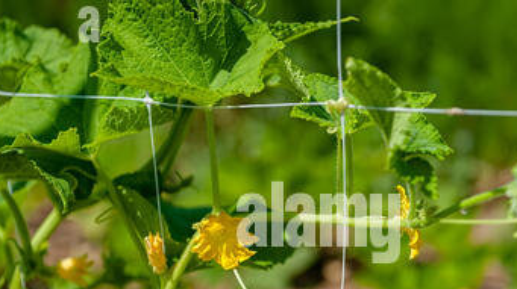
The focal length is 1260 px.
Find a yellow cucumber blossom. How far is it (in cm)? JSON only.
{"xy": [410, 232], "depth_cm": 80.9}
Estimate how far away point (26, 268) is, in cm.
94.9
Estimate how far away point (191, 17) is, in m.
0.810
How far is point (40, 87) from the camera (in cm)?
89.5
